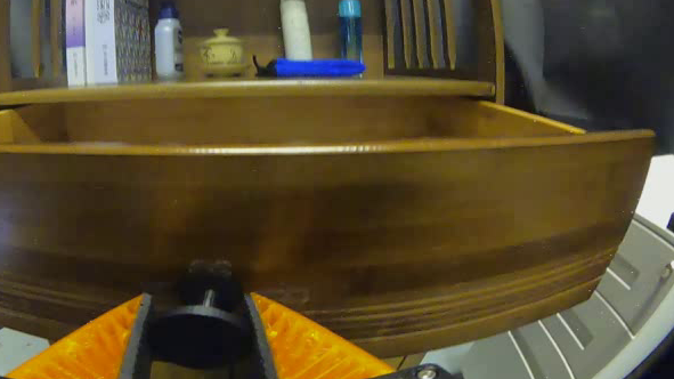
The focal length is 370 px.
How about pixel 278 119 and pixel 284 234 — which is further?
pixel 278 119

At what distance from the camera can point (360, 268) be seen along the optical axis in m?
0.177

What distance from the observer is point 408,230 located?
0.174 m

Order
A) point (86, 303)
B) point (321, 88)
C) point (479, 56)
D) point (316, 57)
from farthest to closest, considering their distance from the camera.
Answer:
point (316, 57)
point (479, 56)
point (321, 88)
point (86, 303)

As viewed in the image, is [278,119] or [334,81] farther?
[278,119]

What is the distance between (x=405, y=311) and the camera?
7.72 inches

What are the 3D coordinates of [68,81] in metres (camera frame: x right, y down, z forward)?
(-0.370, -0.173, 0.405)

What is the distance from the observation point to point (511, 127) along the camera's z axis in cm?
30.5

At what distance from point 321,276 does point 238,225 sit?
0.050m

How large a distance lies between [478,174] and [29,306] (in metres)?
0.239

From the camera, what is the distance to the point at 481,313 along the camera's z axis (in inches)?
8.37

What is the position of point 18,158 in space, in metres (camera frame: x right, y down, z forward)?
(-0.130, -0.011, 0.114)

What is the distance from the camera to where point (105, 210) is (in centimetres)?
13.4

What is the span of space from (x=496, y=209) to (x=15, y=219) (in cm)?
23.5

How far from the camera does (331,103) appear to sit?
1.230 feet

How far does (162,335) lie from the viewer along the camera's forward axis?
115mm

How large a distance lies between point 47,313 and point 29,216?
2.65 inches

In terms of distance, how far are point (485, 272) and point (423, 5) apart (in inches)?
16.88

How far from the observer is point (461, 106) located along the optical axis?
37.9 centimetres

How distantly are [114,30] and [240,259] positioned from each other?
1.331 feet

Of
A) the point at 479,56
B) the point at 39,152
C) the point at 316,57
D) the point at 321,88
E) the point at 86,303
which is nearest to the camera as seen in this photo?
the point at 39,152

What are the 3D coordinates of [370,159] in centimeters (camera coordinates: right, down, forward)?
(1.4, -1.4, 15.4)

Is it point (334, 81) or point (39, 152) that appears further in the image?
point (334, 81)
